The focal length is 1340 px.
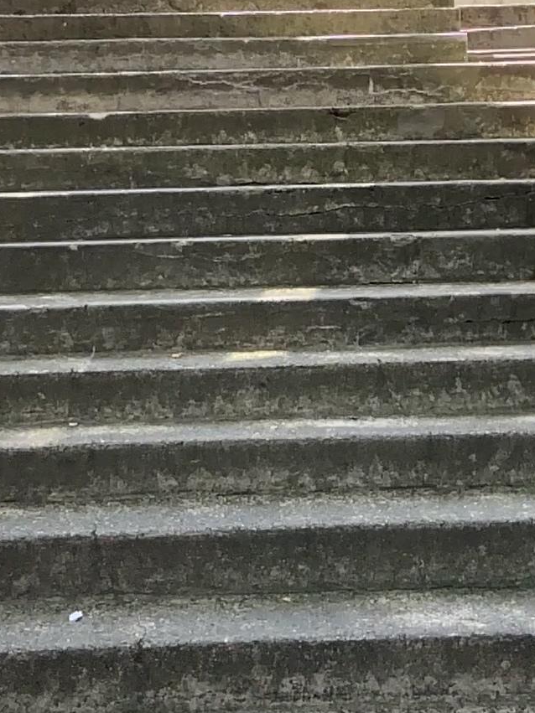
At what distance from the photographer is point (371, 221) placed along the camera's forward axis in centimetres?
450

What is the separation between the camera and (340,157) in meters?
4.90

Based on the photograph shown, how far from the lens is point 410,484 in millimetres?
3455

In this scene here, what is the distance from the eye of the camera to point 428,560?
3219 millimetres

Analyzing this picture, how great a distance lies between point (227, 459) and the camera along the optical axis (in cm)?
356

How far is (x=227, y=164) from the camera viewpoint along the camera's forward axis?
4894 mm

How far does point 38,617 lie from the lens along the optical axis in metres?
3.12

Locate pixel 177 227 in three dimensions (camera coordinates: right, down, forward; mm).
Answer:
(-302, -434, 4507)

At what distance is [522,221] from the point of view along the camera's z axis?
14.7ft

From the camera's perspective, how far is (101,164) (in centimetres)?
494

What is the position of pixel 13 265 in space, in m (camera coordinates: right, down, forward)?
(-0.82, -0.30, 4.36)

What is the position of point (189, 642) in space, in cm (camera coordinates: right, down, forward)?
(-17, 63, 302)
